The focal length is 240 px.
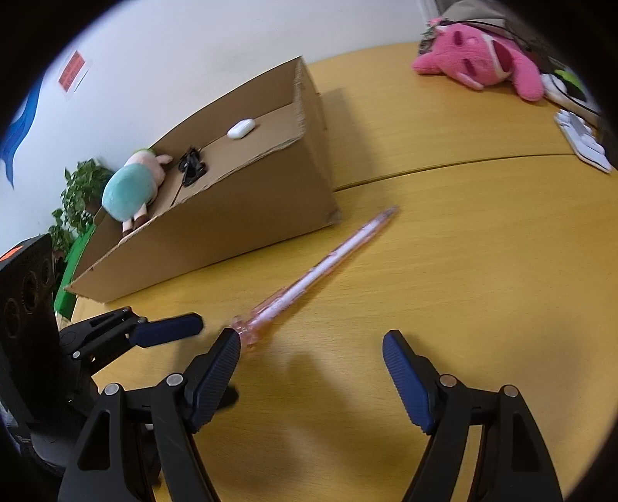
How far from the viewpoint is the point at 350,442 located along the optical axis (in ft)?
0.318

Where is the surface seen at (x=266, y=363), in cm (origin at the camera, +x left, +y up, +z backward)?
(2.8, -6.0, -13.8)

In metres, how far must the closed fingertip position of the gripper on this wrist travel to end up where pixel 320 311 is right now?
0.018

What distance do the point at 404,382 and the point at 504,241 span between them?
111 millimetres

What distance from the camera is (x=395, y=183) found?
17.1 cm

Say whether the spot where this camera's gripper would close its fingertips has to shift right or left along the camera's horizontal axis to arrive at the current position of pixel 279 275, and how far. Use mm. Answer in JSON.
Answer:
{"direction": "left", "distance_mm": 23}

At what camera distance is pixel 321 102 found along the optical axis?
1.038 ft

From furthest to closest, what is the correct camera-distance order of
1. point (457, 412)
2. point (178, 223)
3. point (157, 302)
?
point (157, 302) → point (178, 223) → point (457, 412)

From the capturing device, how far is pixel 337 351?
12.6 cm

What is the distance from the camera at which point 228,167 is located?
0.297 meters

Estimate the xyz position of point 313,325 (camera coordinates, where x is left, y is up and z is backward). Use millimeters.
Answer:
(-2, -35, -140)

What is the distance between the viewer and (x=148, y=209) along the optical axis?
14.45 inches

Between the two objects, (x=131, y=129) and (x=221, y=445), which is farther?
(x=131, y=129)

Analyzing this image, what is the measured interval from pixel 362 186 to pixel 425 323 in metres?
0.120

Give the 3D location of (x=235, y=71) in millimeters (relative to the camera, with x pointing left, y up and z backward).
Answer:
(274, 713, -609)

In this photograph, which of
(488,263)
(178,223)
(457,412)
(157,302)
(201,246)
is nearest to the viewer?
(457,412)

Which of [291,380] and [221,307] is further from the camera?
[221,307]

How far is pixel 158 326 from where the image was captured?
13.5cm

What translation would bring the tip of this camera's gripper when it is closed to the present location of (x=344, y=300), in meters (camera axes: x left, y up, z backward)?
(-0.019, 0.017, -0.011)

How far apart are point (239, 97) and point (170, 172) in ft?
0.736

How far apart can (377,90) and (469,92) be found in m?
0.144

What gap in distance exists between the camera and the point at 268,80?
0.308 m

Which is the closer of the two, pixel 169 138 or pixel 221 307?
pixel 221 307

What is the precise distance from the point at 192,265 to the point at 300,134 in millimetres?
152

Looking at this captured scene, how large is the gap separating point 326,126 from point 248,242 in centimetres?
19.3

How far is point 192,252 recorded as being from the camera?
0.176 m

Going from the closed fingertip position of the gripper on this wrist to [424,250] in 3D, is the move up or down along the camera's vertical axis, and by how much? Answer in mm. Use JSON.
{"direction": "up", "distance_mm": 47}
